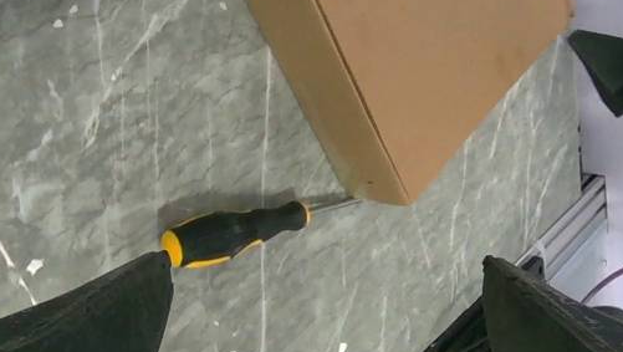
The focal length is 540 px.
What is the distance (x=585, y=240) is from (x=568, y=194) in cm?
9.2

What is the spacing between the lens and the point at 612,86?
449 millimetres

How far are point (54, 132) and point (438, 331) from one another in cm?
38.8

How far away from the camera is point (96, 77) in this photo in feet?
0.947

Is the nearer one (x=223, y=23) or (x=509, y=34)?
(x=223, y=23)

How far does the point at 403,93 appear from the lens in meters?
0.347

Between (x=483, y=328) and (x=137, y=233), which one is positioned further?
(x=483, y=328)

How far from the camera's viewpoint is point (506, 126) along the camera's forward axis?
543 millimetres

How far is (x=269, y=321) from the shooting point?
14.99 inches

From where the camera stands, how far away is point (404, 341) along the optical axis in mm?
483

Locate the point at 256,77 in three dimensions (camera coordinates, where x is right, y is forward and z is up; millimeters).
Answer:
(-34, 349, 62)

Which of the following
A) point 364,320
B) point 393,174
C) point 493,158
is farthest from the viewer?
point 493,158

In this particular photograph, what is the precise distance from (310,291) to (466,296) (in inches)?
8.49

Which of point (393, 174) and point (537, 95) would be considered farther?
point (537, 95)

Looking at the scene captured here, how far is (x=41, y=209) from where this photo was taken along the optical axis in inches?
10.98

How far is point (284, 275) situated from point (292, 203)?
5.7 centimetres

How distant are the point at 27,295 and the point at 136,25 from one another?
0.497 feet

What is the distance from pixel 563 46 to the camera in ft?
1.969

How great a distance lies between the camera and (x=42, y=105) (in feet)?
0.899

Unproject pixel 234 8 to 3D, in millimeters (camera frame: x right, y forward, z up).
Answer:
(-46, 333, 101)

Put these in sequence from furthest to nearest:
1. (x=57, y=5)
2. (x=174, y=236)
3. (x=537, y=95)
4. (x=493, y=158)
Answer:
(x=537, y=95) > (x=493, y=158) > (x=174, y=236) > (x=57, y=5)

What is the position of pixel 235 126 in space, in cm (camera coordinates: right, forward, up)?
(-4.7, 34.4, 3.1)

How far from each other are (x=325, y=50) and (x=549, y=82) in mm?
380
